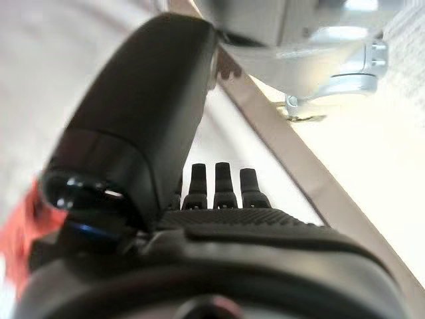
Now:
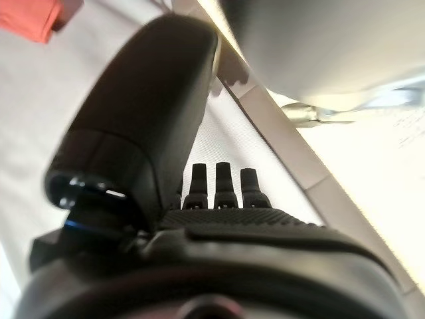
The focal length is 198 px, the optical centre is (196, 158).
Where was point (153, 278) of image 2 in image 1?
on the gripper
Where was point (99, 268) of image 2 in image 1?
on the gripper
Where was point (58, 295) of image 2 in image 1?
on the gripper
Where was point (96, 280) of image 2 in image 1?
on the gripper
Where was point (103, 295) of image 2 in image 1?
on the gripper
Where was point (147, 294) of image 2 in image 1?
on the gripper
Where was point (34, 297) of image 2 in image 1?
on the gripper
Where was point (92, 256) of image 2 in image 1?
on the gripper
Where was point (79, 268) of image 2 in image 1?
on the gripper
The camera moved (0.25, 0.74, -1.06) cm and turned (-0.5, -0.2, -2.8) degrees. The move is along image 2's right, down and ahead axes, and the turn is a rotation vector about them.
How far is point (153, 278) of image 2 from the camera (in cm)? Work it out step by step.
Match in image 1: it moves with the camera, so can't triangulate
Estimated depth ≈ 4.7 cm
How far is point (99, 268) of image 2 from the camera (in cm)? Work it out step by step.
Match in image 1: it moves with the camera, so can't triangulate
Estimated depth ≈ 4.9 cm
